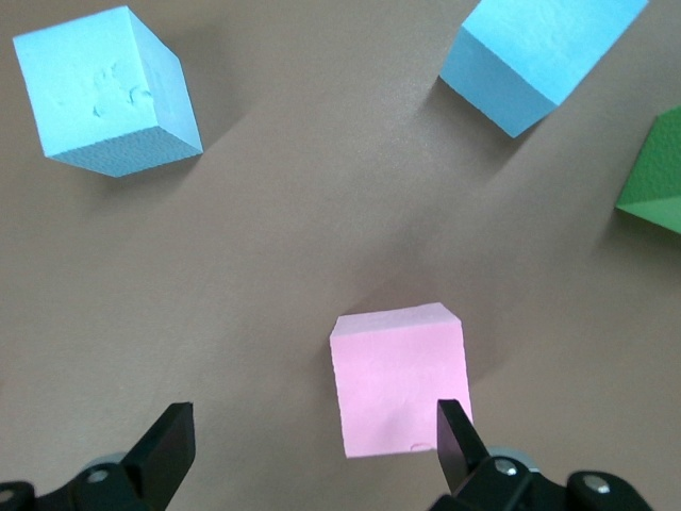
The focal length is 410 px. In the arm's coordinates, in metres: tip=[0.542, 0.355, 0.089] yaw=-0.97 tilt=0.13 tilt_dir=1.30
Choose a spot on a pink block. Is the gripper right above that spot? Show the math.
Pink block: at (399, 377)
Where the gripper would land: (336, 350)
Offset right in the picture ≈ 0.036 m
Offset up in the picture ≈ 0.001 m
Picture right, in the arm's axes = (cos(yaw), sin(yaw)) = (cos(-0.97), sin(-0.97)) = (0.565, -0.825)
Picture up, in the arm's axes = (-sin(yaw), cos(yaw)) = (0.825, 0.565)
Move = offset right × picture right + offset up × picture up = 0.036 × (0.565, -0.825) + 0.001 × (0.825, 0.565) = (0.021, -0.029) m
New position = tip + move = (0.542, 0.355) + (0.021, -0.029) = (0.563, 0.326) m
Distance to move = √(0.021² + (-0.029)²) = 0.036 m
Lined up (within 0.02 m)? 0.036 ≥ 0.02, so no
